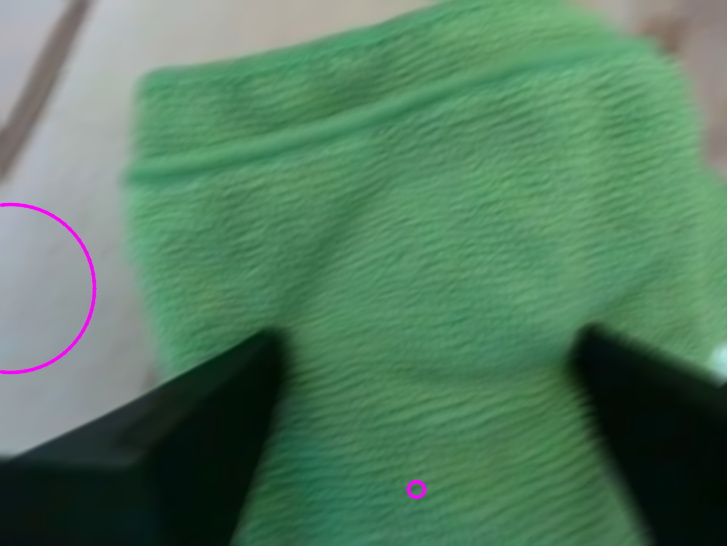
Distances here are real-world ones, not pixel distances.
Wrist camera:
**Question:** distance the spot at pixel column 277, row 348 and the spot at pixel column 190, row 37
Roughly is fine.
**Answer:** In the real scene, the spot at pixel column 277, row 348 and the spot at pixel column 190, row 37 are separated by 3 inches, point to point.

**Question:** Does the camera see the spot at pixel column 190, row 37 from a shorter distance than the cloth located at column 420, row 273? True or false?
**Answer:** false

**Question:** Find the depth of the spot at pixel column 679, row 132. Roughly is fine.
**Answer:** Relative to the camera, the spot at pixel column 679, row 132 sits at a depth of 4 inches.

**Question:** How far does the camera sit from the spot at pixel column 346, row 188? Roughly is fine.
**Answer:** The spot at pixel column 346, row 188 is at a depth of 4 inches.

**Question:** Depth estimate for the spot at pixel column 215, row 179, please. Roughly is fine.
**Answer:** Along the camera's viewing axis, the spot at pixel column 215, row 179 is 4 inches out.

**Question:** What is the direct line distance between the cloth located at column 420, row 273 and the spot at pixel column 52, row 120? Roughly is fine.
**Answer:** The cloth located at column 420, row 273 and the spot at pixel column 52, row 120 sit about 4 inches from each other.

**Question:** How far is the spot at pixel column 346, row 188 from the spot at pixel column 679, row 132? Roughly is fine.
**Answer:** Going straight from the spot at pixel column 346, row 188 to the spot at pixel column 679, row 132 covers 3 inches.

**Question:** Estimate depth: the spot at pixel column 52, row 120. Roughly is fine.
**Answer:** The spot at pixel column 52, row 120 is at a depth of 5 inches.

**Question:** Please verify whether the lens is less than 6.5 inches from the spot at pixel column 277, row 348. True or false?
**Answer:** true

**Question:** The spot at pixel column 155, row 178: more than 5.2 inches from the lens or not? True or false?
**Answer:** false

